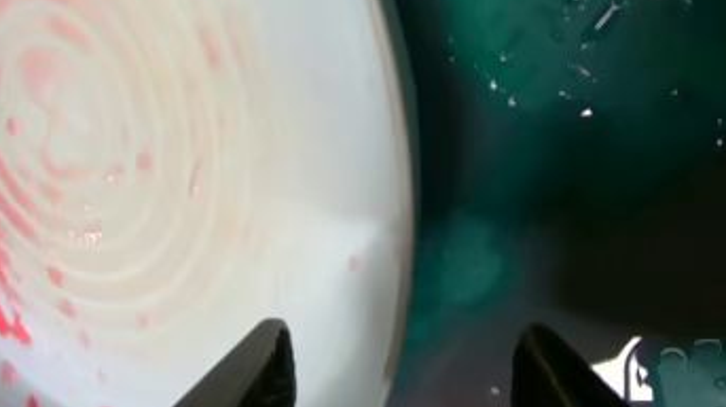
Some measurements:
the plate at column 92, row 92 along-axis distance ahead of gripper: 5.6 cm
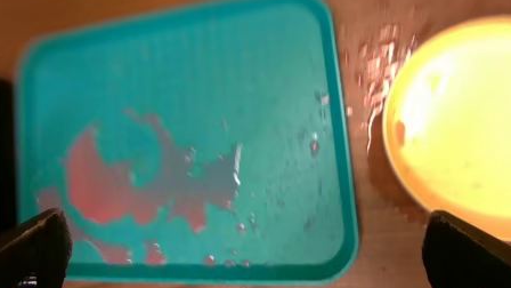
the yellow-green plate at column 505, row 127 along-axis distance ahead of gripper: 22.5 cm
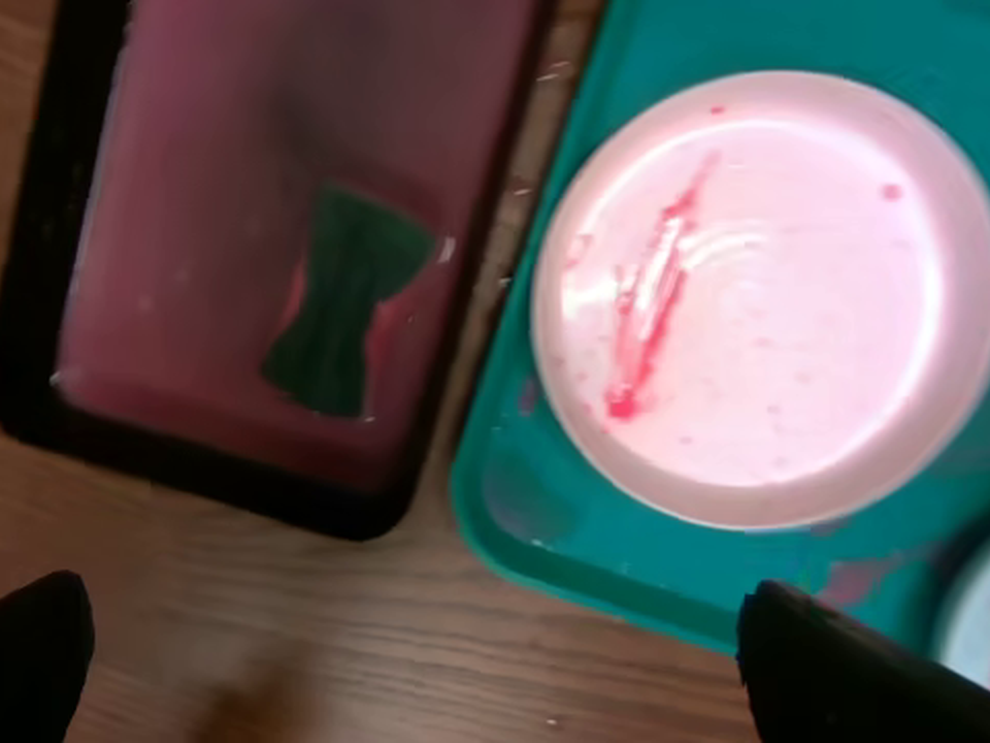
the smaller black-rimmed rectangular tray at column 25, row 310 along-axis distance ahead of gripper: 19.5 cm
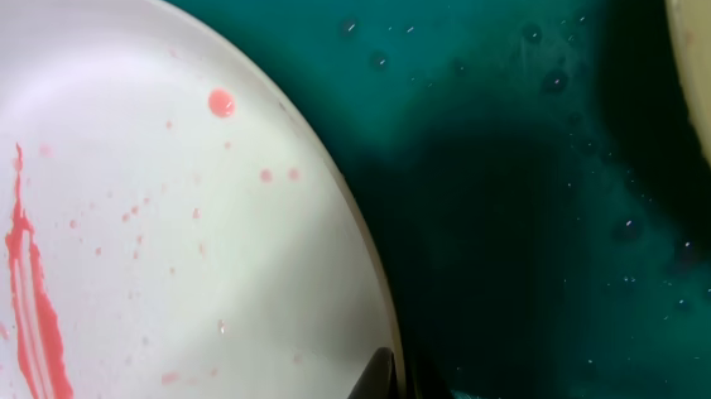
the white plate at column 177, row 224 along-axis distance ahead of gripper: 2.7 cm
